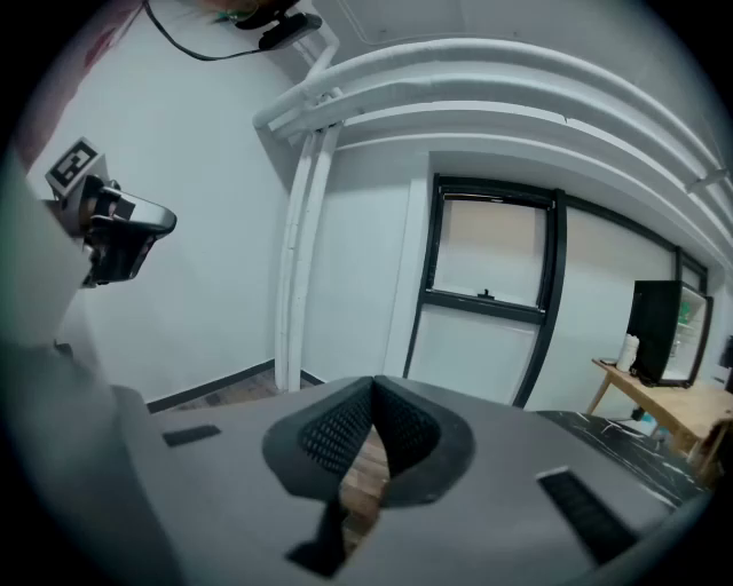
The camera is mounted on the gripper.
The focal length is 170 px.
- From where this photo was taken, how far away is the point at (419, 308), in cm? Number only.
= 121.3
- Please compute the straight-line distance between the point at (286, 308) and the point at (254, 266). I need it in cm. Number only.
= 45.3
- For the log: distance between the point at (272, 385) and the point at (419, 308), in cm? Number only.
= 133.4
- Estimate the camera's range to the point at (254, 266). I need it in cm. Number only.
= 117.0
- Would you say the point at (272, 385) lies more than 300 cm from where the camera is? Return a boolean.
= False
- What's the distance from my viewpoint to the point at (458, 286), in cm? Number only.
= 114.7
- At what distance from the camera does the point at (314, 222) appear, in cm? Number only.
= 99.2
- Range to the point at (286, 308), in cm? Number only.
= 109.1
